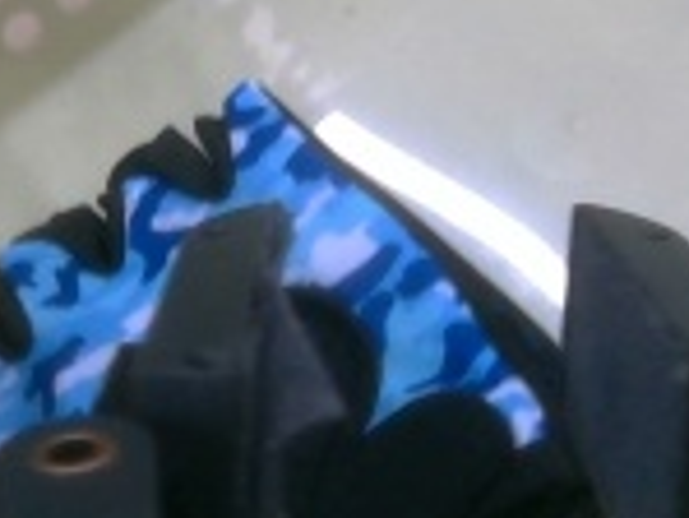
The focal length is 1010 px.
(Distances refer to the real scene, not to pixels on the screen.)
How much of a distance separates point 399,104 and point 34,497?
0.171m

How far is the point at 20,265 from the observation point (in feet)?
0.656

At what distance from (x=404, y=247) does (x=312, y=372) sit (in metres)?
0.028

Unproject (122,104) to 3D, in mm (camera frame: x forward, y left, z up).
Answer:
(240, 53, 37)

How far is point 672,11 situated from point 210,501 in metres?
0.185

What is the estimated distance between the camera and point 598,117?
0.216 meters

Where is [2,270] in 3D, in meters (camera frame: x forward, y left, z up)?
(0.201, 0.069, -0.002)

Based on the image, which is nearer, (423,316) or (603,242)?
(603,242)

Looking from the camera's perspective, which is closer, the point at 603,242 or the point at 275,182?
the point at 603,242

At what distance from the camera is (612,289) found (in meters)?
0.090

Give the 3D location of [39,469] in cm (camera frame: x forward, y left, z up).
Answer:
(6.9, 2.1, -1.4)

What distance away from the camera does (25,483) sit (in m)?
0.067

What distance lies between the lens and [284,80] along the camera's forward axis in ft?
0.768

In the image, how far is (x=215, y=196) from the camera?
0.198m

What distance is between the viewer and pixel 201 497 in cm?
7.4

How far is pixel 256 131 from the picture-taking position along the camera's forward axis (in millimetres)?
202

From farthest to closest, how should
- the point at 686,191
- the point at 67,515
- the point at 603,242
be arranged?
the point at 686,191
the point at 603,242
the point at 67,515

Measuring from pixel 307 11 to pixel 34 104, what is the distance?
0.070 meters

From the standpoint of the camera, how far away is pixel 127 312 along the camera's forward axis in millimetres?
191

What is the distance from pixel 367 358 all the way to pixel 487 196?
0.053 meters

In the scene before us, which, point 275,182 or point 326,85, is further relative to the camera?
point 326,85

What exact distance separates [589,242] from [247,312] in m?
0.036

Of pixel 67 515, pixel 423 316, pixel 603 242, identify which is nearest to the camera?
pixel 67 515
